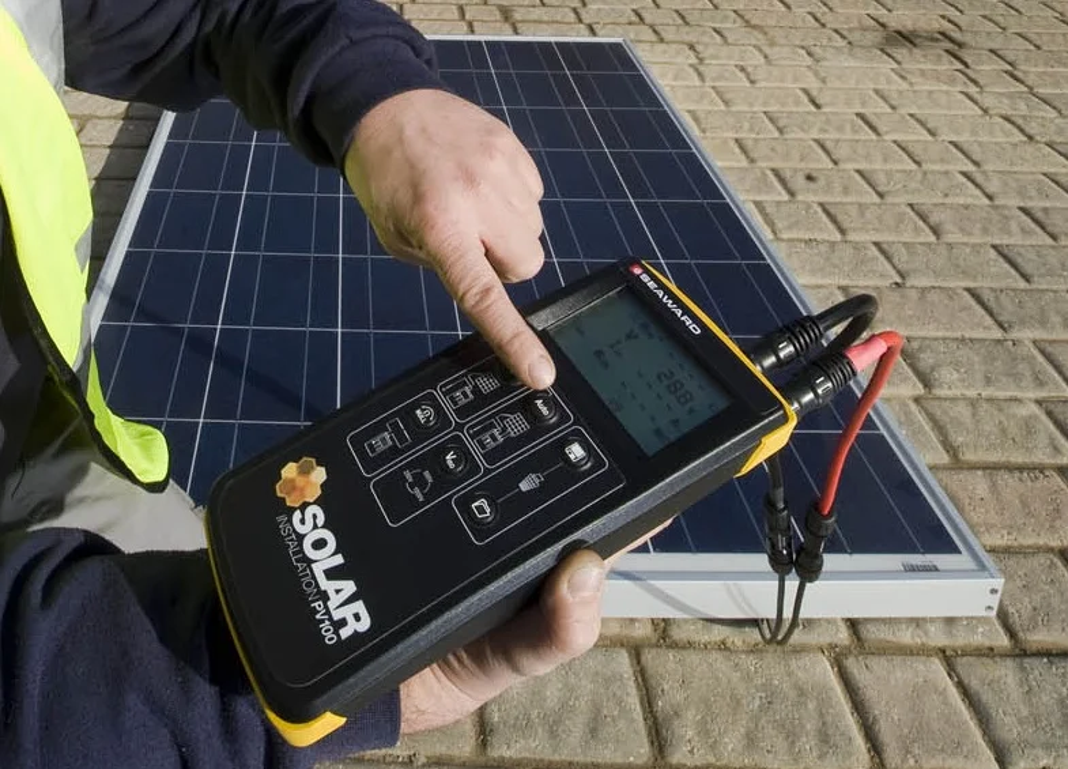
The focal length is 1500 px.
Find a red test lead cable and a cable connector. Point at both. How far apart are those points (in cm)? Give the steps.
Red test lead cable: pixel (872, 392), depth ≈ 69.5 cm
Cable connector: pixel (814, 543), depth ≈ 76.4 cm
Difference in the image plane ≈ 7.9 cm
Depth difference = 76.4 - 69.5 = 6.9 cm
Straight-line distance = √(difference in the image plane² + depth difference²) = √(7.9² + 6.9²) = 10.5 cm
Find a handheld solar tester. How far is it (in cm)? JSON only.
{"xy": [476, 489], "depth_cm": 59.9}
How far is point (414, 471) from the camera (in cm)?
60.8
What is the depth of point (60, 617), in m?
0.538
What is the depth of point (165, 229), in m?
1.082
